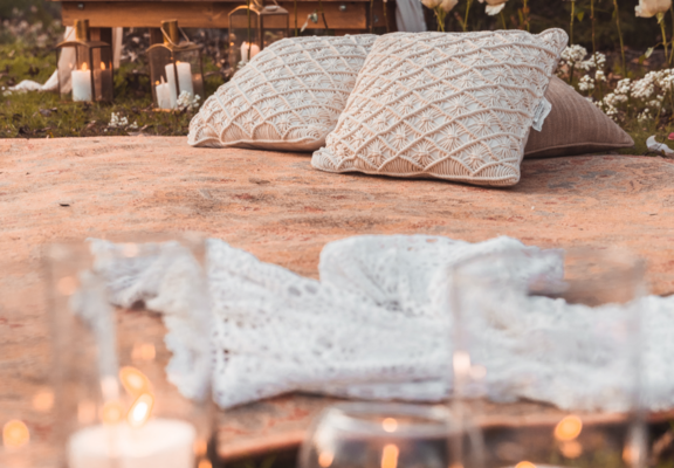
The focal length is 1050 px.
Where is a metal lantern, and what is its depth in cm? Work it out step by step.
Pixel: (176, 68)
Edges: (173, 20), (176, 107)
Size in pixels = √((176 - 173)² + (107 - 20)²) = 87 px
Physical size ≈ 23.2 cm
Distance = focal length · physical size / size in pixels = 1050 · 23.2 / 87 = 280.0 cm
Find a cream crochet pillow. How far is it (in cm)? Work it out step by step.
Pixel: (445, 107)
Edges: (314, 153), (555, 67)
Size in pixels = √((555 - 314)² + (153 - 67)²) = 256 px
Physical size ≈ 46.8 cm
Distance = focal length · physical size / size in pixels = 1050 · 46.8 / 256 = 192.0 cm
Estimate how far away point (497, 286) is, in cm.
120.4
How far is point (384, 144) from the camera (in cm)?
192.0
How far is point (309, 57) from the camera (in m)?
2.133
